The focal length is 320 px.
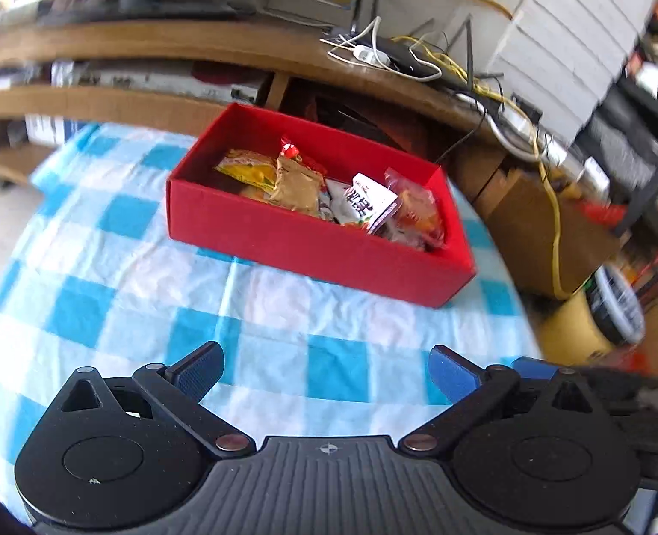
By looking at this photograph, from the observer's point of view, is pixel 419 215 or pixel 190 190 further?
pixel 419 215

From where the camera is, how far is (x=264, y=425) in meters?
0.200

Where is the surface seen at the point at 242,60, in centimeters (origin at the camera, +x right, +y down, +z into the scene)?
(-10.3, -24.8, 31.5)

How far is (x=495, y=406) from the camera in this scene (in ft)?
0.236

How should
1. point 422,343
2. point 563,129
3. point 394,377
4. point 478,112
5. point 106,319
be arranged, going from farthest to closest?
point 563,129
point 478,112
point 422,343
point 394,377
point 106,319

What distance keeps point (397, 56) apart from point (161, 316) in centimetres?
52.5

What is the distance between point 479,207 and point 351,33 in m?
0.425

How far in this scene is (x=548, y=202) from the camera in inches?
18.44

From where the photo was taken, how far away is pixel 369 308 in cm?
29.5

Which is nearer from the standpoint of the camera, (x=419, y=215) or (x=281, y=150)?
(x=419, y=215)

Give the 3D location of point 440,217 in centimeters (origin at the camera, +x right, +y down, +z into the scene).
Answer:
(12.9, -5.8, 35.4)

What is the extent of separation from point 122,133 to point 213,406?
1.228ft

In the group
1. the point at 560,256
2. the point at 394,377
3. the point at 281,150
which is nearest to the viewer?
the point at 394,377

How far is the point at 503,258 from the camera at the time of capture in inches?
22.88

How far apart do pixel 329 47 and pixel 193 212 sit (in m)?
0.390

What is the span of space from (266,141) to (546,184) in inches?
18.40

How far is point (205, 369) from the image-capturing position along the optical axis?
0.115 metres

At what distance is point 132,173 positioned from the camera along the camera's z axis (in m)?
0.300

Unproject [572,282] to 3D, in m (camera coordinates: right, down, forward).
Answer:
(0.590, 0.032, 0.608)

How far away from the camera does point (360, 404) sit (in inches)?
9.21

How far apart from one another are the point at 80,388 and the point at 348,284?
24.7cm

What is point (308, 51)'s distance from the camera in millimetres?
379

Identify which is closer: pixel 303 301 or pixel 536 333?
pixel 303 301
